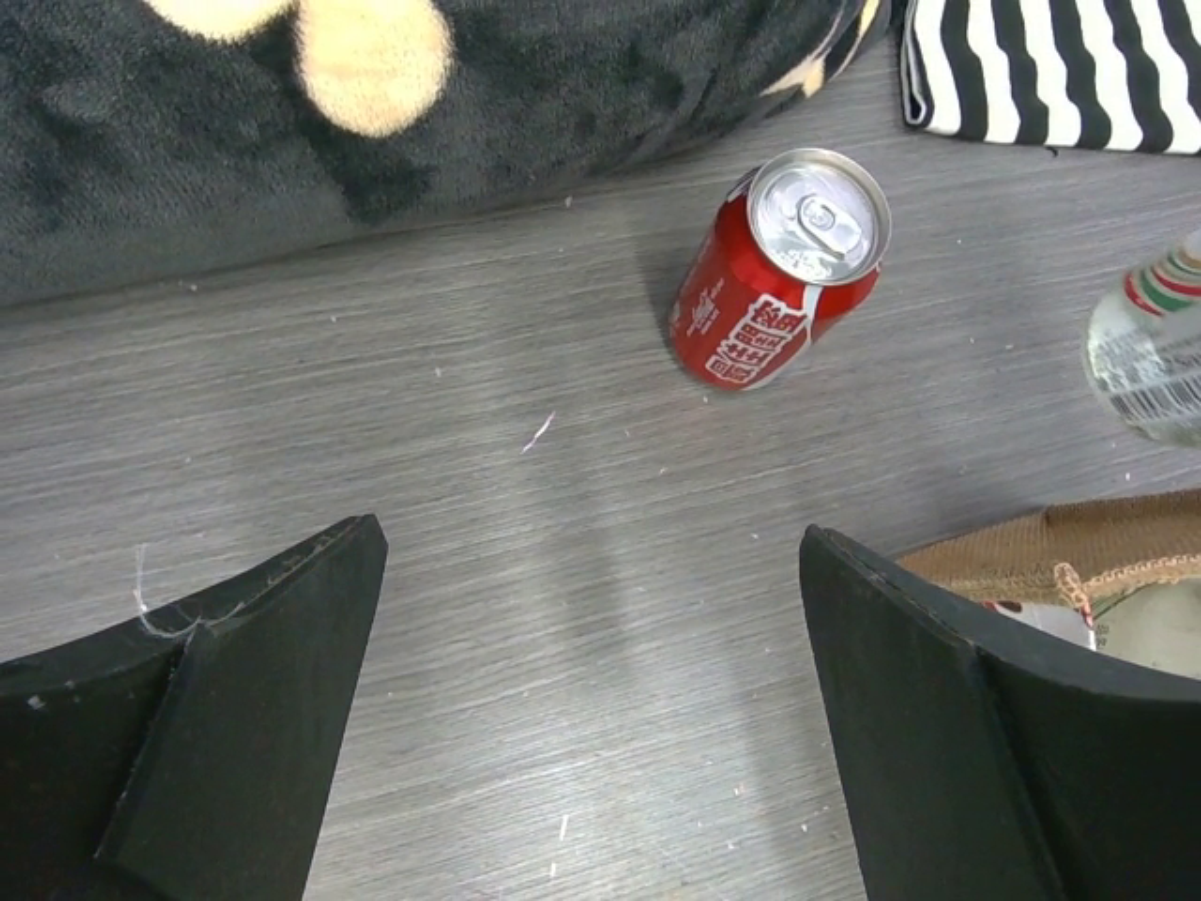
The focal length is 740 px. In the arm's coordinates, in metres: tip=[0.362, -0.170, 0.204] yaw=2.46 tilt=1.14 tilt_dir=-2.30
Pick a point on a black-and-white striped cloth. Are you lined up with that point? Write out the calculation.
Black-and-white striped cloth: pixel (1057, 74)
Spot straight below the gripper: (541, 597)
Error right in the picture ≈ 0.288 m
Error up in the picture ≈ 0.302 m
Picture right, in the arm's axes = (cos(yaw), sin(yaw)) = (cos(2.46), sin(2.46)) = (-0.777, 0.630)
Picture up, in the arm's axes = (-sin(yaw), cos(yaw)) = (-0.630, -0.777)
Move = error right × picture right + error up × picture up = 0.288 × (-0.777, 0.630) + 0.302 × (-0.630, -0.777) = (-0.414, -0.053) m
Goal = tip + move = (0.362, -0.170) + (-0.414, -0.053) = (-0.052, -0.223) m
Length of the move = √((-0.414)² + (-0.053)²) = 0.417 m
Lined up (within 0.02 m)? 0.417 ≥ 0.02, so no
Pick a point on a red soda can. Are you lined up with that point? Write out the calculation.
Red soda can: pixel (790, 254)
Spot straight below the gripper: (541, 597)
Error right in the picture ≈ 0.078 m
Error up in the picture ≈ 0.112 m
Picture right, in the arm's axes = (cos(yaw), sin(yaw)) = (cos(2.46), sin(2.46)) = (-0.777, 0.630)
Picture up, in the arm's axes = (-sin(yaw), cos(yaw)) = (-0.630, -0.777)
Move = error right × picture right + error up × picture up = 0.078 × (-0.777, 0.630) + 0.112 × (-0.630, -0.777) = (-0.131, -0.038) m
Goal = tip + move = (0.362, -0.170) + (-0.131, -0.038) = (0.231, -0.208) m
Length of the move = √((-0.131)² + (-0.038)²) = 0.136 m
Lined up (within 0.02 m)? 0.136 ≥ 0.02, so no
